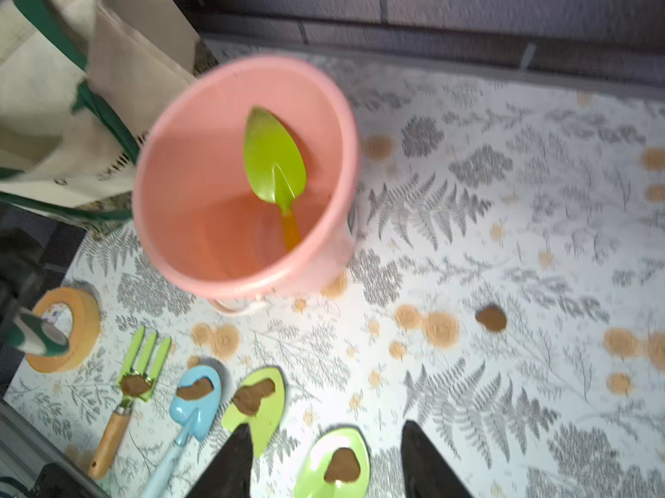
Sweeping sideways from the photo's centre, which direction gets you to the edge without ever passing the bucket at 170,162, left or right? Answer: right
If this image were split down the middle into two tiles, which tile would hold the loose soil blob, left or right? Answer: right
